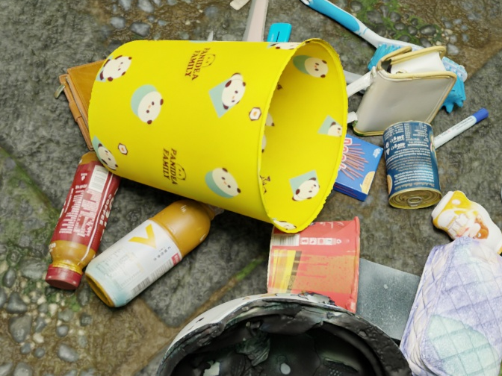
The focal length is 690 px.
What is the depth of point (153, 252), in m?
0.836
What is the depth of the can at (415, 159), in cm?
99.1
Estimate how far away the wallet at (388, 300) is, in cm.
89.9
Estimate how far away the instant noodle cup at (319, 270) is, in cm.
86.6
